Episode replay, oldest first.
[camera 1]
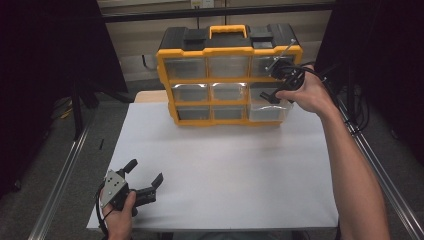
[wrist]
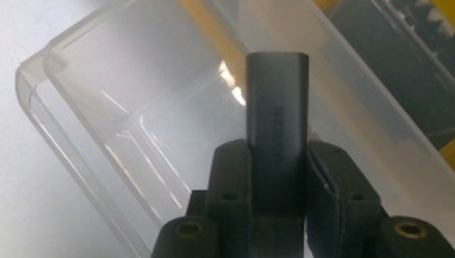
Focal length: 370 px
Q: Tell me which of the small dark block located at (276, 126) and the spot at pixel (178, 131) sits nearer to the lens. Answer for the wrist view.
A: the small dark block located at (276, 126)
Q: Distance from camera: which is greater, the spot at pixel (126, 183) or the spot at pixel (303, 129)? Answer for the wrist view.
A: the spot at pixel (126, 183)
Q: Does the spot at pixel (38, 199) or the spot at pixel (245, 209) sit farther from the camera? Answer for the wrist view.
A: the spot at pixel (38, 199)
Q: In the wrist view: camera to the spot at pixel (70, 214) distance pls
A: 0.278 m
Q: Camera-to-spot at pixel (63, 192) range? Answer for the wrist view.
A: 0.281 m
